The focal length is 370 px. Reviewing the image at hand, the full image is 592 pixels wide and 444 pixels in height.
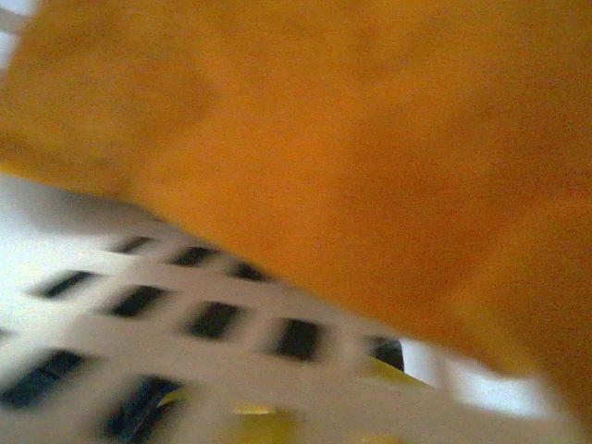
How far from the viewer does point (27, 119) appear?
7.6 cm

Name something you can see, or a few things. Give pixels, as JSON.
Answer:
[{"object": "mustard t-shirt", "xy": [370, 140]}, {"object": "white lattice basket", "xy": [186, 296]}]

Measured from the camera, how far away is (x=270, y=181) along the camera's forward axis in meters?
0.066
